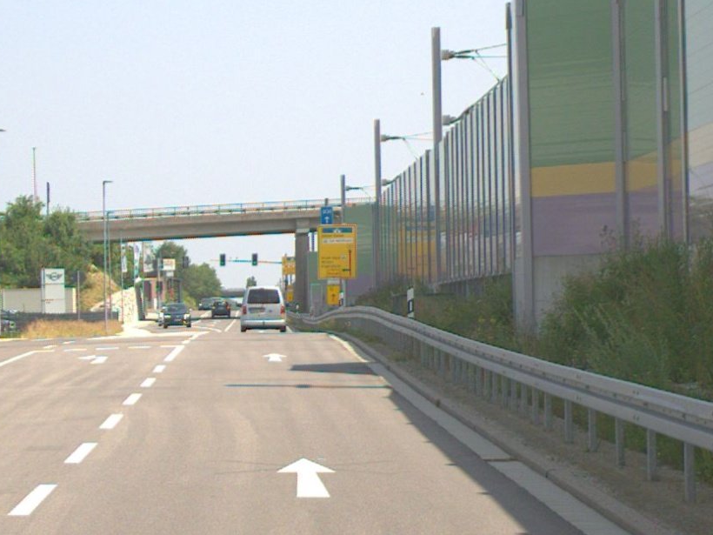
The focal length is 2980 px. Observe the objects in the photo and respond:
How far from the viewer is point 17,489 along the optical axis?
23205mm

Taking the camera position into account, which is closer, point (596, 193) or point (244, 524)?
point (244, 524)

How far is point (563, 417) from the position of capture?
32.1m

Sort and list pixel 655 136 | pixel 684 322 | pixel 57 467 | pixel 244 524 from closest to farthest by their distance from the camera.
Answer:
pixel 244 524 → pixel 57 467 → pixel 684 322 → pixel 655 136

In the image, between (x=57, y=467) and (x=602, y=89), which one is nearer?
(x=57, y=467)

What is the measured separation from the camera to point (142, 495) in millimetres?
22279

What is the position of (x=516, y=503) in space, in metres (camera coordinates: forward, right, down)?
(21.57, 1.16, 1.69)

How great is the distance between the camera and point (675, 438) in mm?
25577

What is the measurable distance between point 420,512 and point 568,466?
483 centimetres

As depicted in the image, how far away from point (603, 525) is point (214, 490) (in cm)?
401

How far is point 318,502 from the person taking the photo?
21.5m

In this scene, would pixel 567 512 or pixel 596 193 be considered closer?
pixel 567 512

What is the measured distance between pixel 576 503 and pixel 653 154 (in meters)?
28.1

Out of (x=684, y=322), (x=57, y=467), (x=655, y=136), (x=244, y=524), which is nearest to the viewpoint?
(x=244, y=524)

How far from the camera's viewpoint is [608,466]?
2483 centimetres

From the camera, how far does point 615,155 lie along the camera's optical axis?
164 feet

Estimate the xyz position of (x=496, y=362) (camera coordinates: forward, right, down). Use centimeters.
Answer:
(4124, 193, 130)

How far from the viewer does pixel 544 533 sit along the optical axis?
19.1 meters

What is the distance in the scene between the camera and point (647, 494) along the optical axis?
21790 millimetres

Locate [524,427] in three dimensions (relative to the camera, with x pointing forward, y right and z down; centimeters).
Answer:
(3163, 179, 168)

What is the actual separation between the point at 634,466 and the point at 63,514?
247 inches

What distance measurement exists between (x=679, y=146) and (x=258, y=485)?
1094 inches

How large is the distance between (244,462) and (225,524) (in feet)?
22.7
